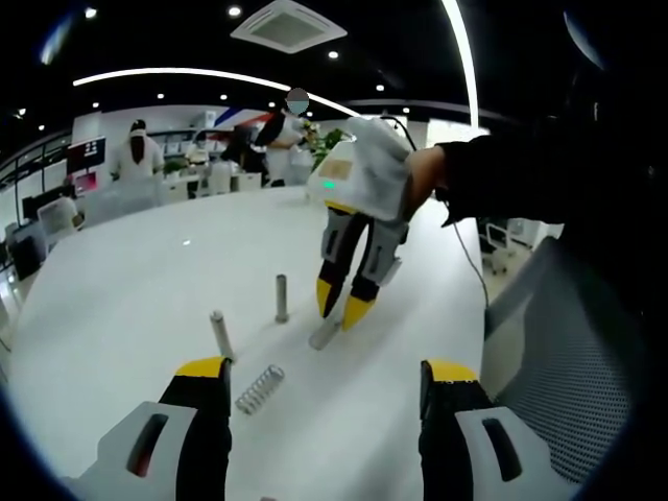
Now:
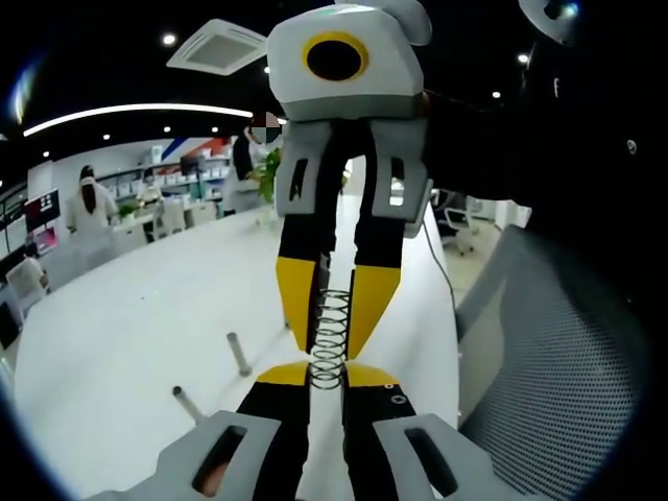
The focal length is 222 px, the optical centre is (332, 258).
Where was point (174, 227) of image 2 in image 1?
[219, 189]
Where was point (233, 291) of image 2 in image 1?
[278, 250]
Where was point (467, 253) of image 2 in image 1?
[499, 272]
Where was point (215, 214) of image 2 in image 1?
[261, 184]
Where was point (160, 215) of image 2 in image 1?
[206, 177]
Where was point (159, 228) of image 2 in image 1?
[203, 188]
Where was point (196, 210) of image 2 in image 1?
[243, 178]
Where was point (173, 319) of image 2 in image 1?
[214, 265]
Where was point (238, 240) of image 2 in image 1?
[286, 209]
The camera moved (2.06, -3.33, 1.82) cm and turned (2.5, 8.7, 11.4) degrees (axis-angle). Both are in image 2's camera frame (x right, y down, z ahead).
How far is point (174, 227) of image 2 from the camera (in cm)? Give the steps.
Match in image 1: (219, 189)
Lens distortion: too large to triangulate
Depth ≈ 222.7 cm
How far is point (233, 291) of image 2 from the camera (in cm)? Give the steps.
Match in image 1: (278, 250)
Lens distortion: too large to triangulate
Depth ≈ 40.1 cm
